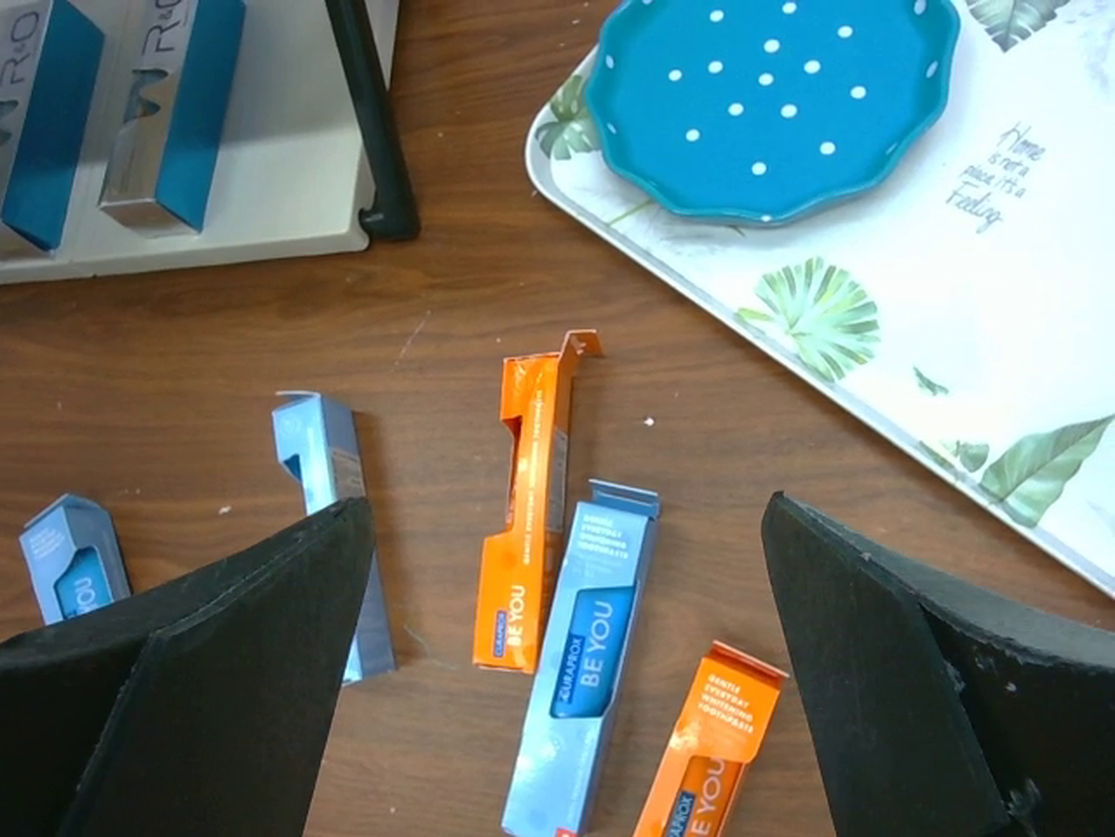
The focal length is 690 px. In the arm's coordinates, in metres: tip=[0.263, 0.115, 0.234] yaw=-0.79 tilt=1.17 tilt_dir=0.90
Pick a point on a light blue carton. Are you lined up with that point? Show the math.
Light blue carton: pixel (575, 696)
Spot straight below the gripper: (683, 576)
Offset right in the picture ≈ -0.051 m
Offset up in the picture ≈ -0.057 m
Picture right, in the arm's axes = (cos(yaw), sin(yaw)) = (cos(-0.79), sin(-0.79)) = (0.704, -0.710)
Picture up, in the arm's axes = (-sin(yaw), cos(yaw)) = (0.710, 0.704)
Move = offset right × picture right + offset up × picture up = -0.051 × (0.704, -0.710) + (-0.057) × (0.710, 0.704) = (-0.076, -0.004) m
Goal = tip + move = (0.263, 0.115) + (-0.076, -0.004) = (0.187, 0.111) m
Distance to move = √((-0.076)² + (-0.004)²) = 0.076 m
Lined up (within 0.02 m)? 0.076 ≥ 0.02, so no
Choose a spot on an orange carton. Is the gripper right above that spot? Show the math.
Orange carton: pixel (520, 557)
Spot straight below the gripper: (683, 576)
Offset right in the picture ≈ -0.076 m
Offset up in the picture ≈ 0.008 m
Picture right, in the arm's axes = (cos(yaw), sin(yaw)) = (cos(-0.79), sin(-0.79)) = (0.704, -0.710)
Picture up, in the arm's axes = (-sin(yaw), cos(yaw)) = (0.710, 0.704)
Move = offset right × picture right + offset up × picture up = -0.076 × (0.704, -0.710) + 0.008 × (0.710, 0.704) = (-0.048, 0.060) m
Goal = tip + move = (0.263, 0.115) + (-0.048, 0.060) = (0.215, 0.175) m
Distance to move = √((-0.048)² + 0.060²) = 0.077 m
Lined up (within 0.02 m)? 0.077 ≥ 0.02, so no
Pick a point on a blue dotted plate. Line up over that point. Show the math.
Blue dotted plate: pixel (760, 112)
Spot straight below the gripper: (683, 576)
Offset right in the picture ≈ 0.057 m
Offset up in the picture ≈ 0.251 m
Picture right, in the arm's axes = (cos(yaw), sin(yaw)) = (cos(-0.79), sin(-0.79)) = (0.704, -0.710)
Picture up, in the arm's axes = (-sin(yaw), cos(yaw)) = (0.710, 0.704)
Move = offset right × picture right + offset up × picture up = 0.057 × (0.704, -0.710) + 0.251 × (0.710, 0.704) = (0.218, 0.136) m
Goal = tip + move = (0.263, 0.115) + (0.218, 0.136) = (0.481, 0.251) m
Distance to move = √(0.218² + 0.136²) = 0.257 m
Lined up before the move (within 0.02 m)? 0.257 ≥ 0.02, so no
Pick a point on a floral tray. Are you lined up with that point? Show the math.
Floral tray: pixel (943, 304)
Spot straight below the gripper: (683, 576)
Offset right in the picture ≈ 0.137 m
Offset up in the picture ≈ 0.130 m
Picture right, in the arm's axes = (cos(yaw), sin(yaw)) = (cos(-0.79), sin(-0.79)) = (0.704, -0.710)
Picture up, in the arm's axes = (-sin(yaw), cos(yaw)) = (0.710, 0.704)
Move = offset right × picture right + offset up × picture up = 0.137 × (0.704, -0.710) + 0.130 × (0.710, 0.704) = (0.189, -0.006) m
Goal = tip + move = (0.263, 0.115) + (0.189, -0.006) = (0.452, 0.109) m
Distance to move = √(0.189² + (-0.006)²) = 0.189 m
Lined up (within 0.02 m)? 0.189 ≥ 0.02, so no
